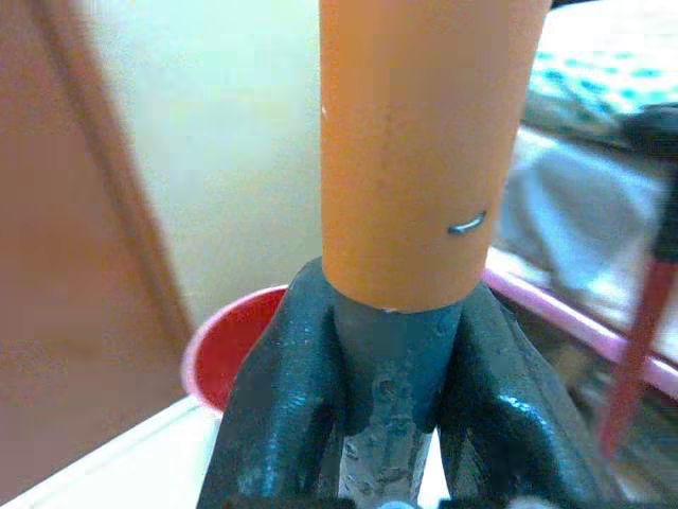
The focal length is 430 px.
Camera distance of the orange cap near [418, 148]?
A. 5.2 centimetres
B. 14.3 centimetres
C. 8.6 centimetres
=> A
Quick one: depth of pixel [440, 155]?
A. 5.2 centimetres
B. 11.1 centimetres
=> A
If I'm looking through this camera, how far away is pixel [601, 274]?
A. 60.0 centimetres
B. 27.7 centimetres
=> A
